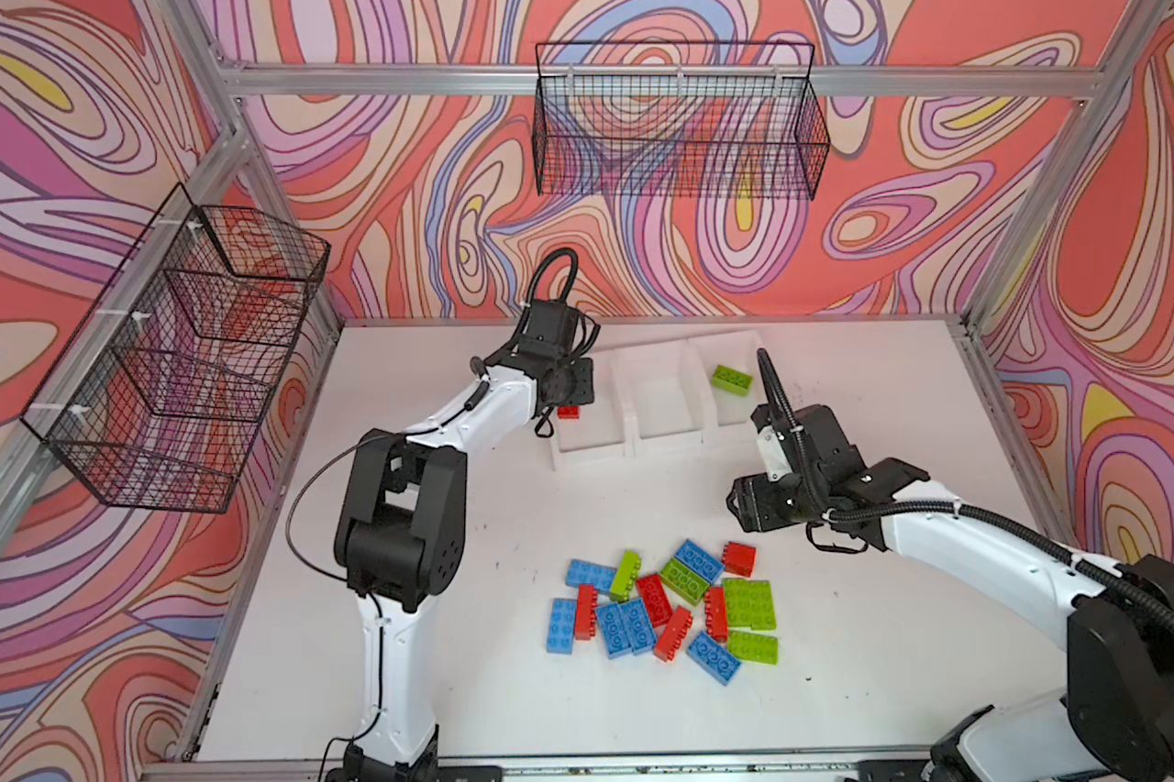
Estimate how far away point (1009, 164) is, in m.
1.050
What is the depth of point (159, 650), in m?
0.805
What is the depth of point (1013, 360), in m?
1.185
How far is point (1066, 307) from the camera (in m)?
1.038
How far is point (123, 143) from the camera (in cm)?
75.8
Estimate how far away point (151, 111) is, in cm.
81.1
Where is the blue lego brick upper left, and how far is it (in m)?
(600, 577), 0.908 m
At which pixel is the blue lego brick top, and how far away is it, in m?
(703, 564), 0.918 m
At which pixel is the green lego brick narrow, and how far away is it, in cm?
(630, 561), 91.0 cm
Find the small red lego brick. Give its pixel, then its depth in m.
(736, 557), 0.928 m
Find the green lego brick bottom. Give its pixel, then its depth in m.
(747, 647), 0.852 m
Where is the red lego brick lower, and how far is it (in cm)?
(670, 635), 84.8 cm
